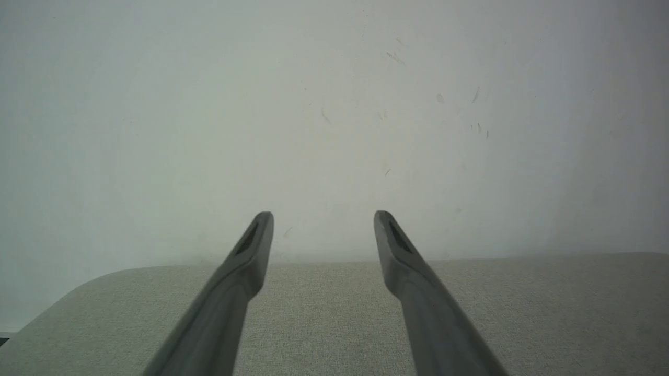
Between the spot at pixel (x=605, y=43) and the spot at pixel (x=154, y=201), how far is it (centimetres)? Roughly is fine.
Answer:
About 87 cm apart.
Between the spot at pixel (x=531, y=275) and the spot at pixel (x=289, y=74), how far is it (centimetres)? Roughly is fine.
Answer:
About 44 cm apart.
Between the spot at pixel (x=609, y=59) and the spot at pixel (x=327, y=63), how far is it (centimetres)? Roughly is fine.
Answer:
About 50 cm apart.
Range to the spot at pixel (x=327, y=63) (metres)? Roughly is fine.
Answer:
That's 0.41 m.
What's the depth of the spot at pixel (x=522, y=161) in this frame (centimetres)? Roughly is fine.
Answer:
About 50 cm.
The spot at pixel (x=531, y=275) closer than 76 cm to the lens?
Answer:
yes
